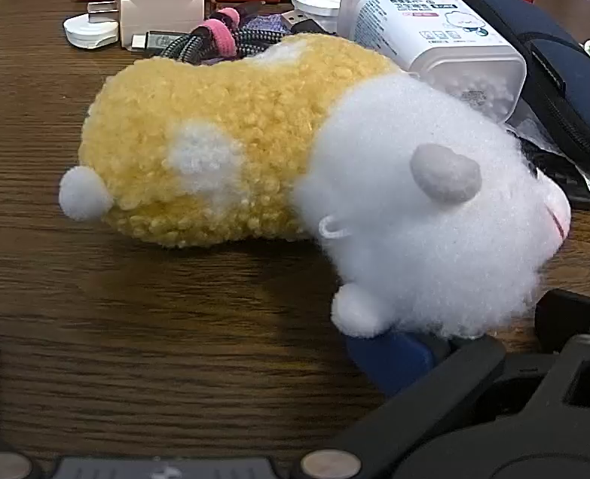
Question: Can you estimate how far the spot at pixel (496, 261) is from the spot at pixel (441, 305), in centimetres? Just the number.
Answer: 1.4

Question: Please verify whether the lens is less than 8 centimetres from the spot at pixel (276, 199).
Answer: no

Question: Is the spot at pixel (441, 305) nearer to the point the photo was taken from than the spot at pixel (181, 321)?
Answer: yes

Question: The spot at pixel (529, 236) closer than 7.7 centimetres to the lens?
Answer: no

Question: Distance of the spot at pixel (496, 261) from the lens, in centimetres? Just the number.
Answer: 10.6

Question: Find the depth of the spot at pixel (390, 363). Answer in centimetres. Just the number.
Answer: 11.5

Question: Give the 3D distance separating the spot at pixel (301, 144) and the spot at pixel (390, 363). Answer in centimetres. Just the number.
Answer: 5.6

